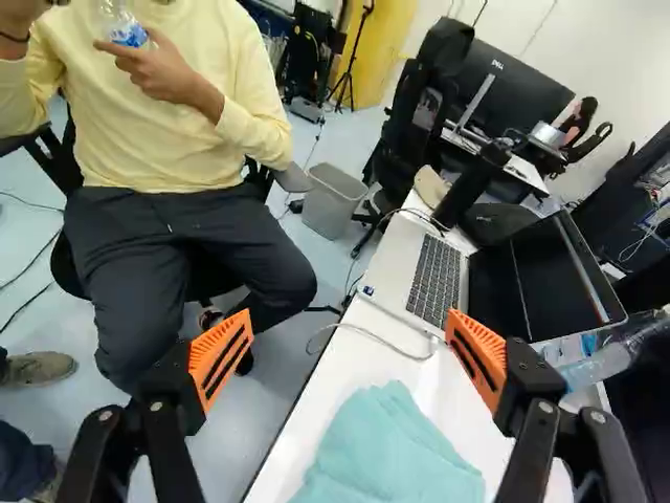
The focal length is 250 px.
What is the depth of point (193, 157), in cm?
58.0
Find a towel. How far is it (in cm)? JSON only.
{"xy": [387, 451], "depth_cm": 28.6}
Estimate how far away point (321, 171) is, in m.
1.57
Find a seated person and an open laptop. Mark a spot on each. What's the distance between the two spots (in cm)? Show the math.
Seated person: at (173, 115), depth ≈ 50.5 cm
Open laptop: at (439, 278), depth ≈ 54.2 cm
Offset in the image plane ≈ 64.6 cm
Depth offset = 54.2 - 50.5 = 3.7 cm
Total distance = √(offset in the image plane² + depth offset²) = √(64.6² + 3.7²) = 64.7 cm
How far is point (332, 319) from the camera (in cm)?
129.0
